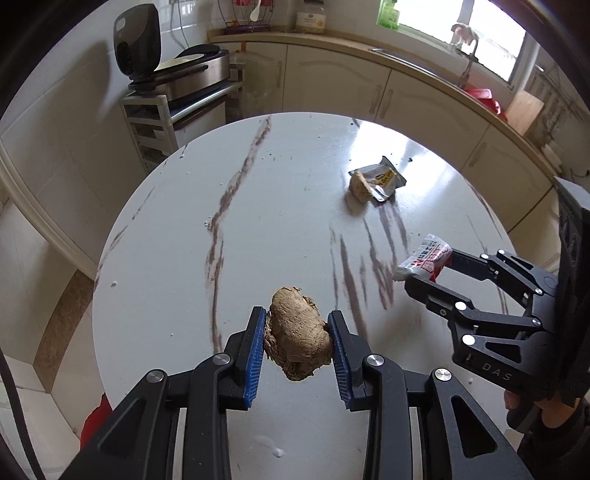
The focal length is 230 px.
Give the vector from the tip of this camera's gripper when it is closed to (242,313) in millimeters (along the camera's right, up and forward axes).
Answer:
(-43, -12, 55)

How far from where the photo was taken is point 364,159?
0.31 m

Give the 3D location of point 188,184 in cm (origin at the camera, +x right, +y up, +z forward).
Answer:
(-13.0, 9.0, 25.5)

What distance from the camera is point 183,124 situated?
0.68 metres

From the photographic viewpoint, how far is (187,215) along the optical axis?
0.23 m

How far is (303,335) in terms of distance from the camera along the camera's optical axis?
10.2 centimetres

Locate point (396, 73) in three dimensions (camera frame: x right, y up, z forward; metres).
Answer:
(0.378, 0.674, 0.587)

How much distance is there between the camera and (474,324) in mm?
98

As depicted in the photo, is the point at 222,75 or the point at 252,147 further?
the point at 222,75

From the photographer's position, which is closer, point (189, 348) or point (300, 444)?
point (300, 444)

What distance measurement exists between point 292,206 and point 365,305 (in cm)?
12.9

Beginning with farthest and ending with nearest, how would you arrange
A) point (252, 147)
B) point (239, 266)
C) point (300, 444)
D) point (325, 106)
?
1. point (325, 106)
2. point (252, 147)
3. point (239, 266)
4. point (300, 444)

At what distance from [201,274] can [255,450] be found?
0.16m

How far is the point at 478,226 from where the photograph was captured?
273 mm

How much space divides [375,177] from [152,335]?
0.979 feet

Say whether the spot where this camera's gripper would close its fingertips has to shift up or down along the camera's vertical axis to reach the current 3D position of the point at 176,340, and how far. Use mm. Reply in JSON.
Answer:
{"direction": "down", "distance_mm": 36}

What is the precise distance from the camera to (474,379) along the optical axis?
16.3 cm

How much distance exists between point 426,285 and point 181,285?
0.648ft

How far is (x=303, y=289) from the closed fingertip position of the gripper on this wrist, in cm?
7.1

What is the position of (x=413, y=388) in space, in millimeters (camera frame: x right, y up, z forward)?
(42, -47, 64)

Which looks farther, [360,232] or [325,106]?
[325,106]

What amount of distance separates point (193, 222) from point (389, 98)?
2.881 feet

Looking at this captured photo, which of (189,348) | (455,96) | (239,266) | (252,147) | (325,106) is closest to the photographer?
(189,348)

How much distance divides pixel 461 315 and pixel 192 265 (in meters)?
0.22

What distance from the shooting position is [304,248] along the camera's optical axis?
222 mm

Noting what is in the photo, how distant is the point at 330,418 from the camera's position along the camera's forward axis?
14.8cm

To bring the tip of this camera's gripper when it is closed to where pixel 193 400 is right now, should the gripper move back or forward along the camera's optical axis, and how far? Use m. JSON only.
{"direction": "back", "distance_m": 0.074}
